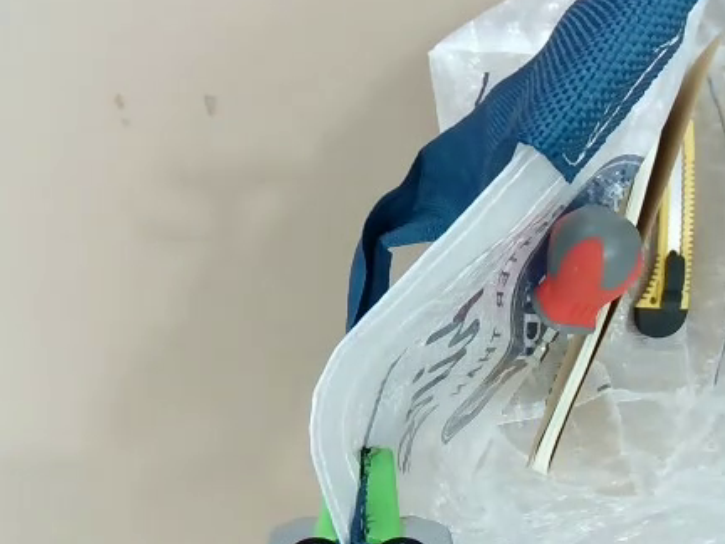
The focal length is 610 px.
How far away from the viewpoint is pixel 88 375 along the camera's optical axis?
1.178ft

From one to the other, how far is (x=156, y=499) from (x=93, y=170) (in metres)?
0.218

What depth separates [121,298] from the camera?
0.356 metres

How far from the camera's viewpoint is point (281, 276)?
363 mm

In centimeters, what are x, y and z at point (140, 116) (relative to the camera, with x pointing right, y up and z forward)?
(-13.3, 9.5, 34.3)

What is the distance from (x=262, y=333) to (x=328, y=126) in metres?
0.130

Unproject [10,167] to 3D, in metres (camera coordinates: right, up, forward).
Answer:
(-0.222, 0.069, 0.338)

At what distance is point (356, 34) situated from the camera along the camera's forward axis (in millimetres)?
349

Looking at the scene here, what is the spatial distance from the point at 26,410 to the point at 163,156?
0.193 m

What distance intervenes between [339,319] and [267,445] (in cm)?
9.4

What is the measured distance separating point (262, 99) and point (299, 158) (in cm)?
4.2

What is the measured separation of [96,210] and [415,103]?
20.4 centimetres

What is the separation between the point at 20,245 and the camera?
0.345 meters

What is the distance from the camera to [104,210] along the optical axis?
34.8cm

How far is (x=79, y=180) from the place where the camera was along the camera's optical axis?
1.129ft

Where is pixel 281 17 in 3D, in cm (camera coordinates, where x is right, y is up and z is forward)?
(-4.8, 15.3, 34.3)

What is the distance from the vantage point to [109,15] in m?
0.333

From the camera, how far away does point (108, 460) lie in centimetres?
36.7
